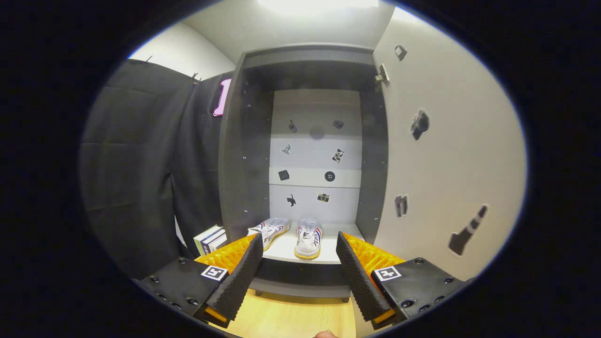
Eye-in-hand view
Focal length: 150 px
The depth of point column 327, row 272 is 17.5 inches.
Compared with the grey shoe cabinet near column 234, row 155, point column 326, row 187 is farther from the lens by 8.4 inches.
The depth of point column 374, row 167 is 15.6 inches.
